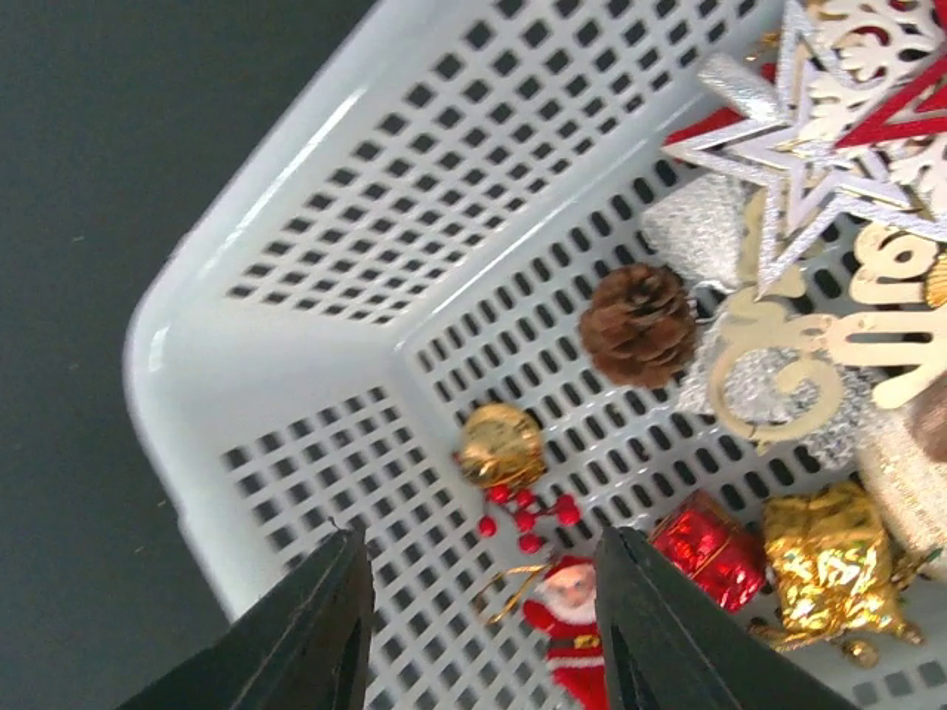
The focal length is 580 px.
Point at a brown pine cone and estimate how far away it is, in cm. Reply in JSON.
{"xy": [637, 329], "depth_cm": 18.4}
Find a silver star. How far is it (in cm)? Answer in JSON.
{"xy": [810, 184], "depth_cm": 17.9}
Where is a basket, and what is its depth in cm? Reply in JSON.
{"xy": [389, 274], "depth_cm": 21.8}
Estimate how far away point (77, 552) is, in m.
0.39
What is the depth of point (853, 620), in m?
0.17
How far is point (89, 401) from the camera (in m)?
0.37
